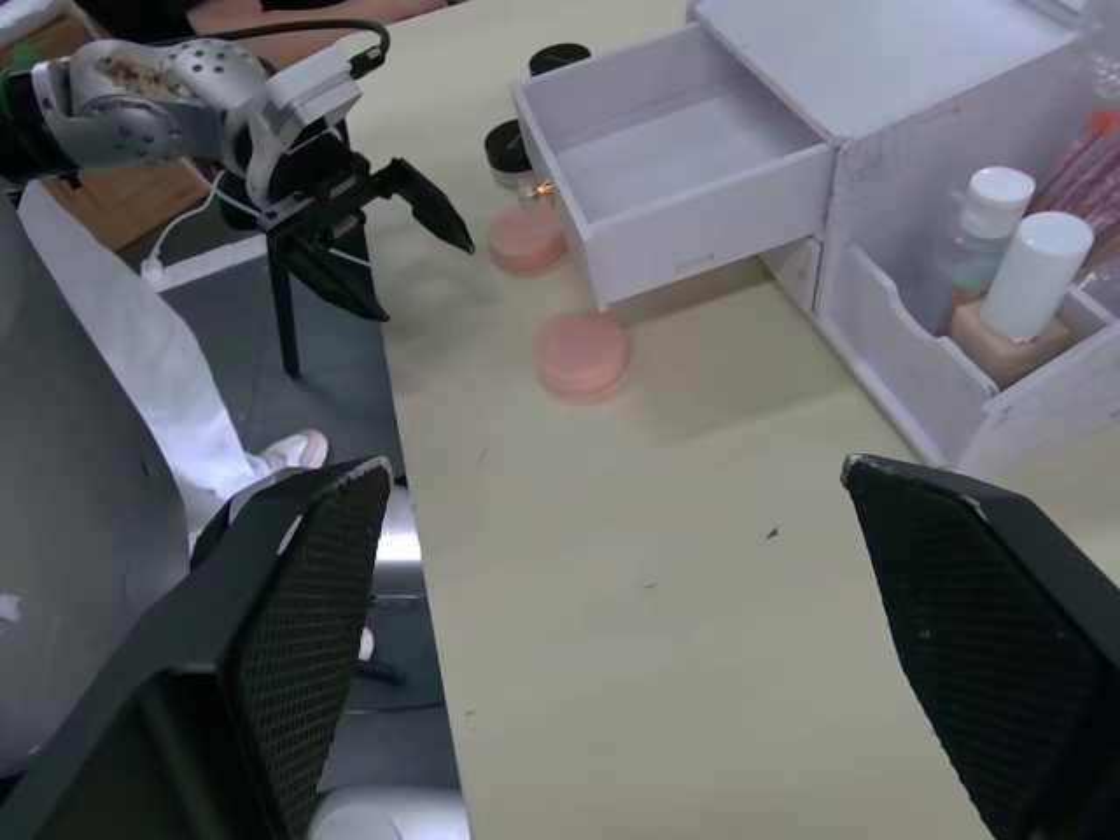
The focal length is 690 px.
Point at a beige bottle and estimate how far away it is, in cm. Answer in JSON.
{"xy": [1008, 331], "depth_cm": 26.7}
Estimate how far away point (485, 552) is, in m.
0.331
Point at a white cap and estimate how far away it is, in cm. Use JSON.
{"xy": [1052, 244], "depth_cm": 23.8}
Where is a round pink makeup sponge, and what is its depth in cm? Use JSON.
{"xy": [581, 345], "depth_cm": 38.9}
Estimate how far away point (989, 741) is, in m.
0.072
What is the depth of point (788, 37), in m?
0.342
